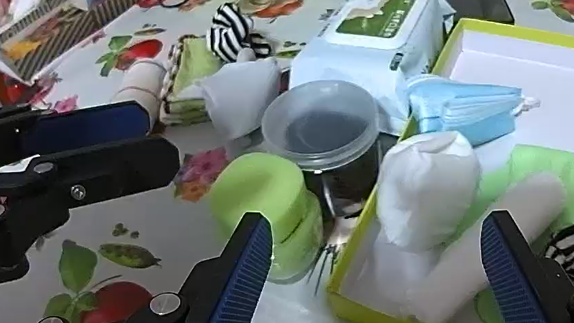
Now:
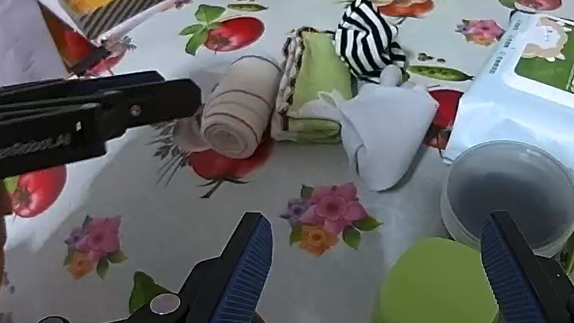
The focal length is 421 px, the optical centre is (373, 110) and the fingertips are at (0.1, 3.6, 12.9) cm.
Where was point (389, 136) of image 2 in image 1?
[236, 97]
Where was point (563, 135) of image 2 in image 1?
[374, 70]
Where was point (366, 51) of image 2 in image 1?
[228, 42]
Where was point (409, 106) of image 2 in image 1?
[254, 73]
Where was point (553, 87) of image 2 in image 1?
[368, 36]
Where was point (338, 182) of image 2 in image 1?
[213, 147]
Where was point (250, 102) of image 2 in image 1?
[141, 96]
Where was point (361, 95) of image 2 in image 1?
[218, 72]
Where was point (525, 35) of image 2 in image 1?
[353, 3]
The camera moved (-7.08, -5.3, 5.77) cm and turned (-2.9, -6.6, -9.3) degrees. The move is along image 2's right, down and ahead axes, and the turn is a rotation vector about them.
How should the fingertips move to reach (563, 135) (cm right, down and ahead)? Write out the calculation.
In image 1: (374, 70)
Lens distortion: too large to triangulate
Depth ≈ 22.6 cm
Right of the camera ≈ 11.0 cm
Down from the camera ≈ 1.4 cm
From the fingertips = (right, down, depth) - fingertips = (11.0, 1.4, 22.6) - (0.1, 3.6, 12.9) = (10.9, -2.2, 9.7) cm
Between the fingers? no
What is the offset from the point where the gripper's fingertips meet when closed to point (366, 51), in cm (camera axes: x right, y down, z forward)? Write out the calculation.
In image 1: (228, 42)
Lens distortion: too large to triangulate
Depth ≈ 31.5 cm
Right of the camera = (x - centre x) * depth / focal length = (366 - 373) * 31.5 / 421 = -0.5 cm
Down from the camera = (y - centre y) * depth / focal length = (51 - 110) * 31.5 / 421 = -4.4 cm
From the fingertips = (right, down, depth) - fingertips = (-0.5, -4.4, 31.5) - (0.1, 3.6, 12.9) = (-0.6, -8.0, 18.6) cm
Between the fingers? no
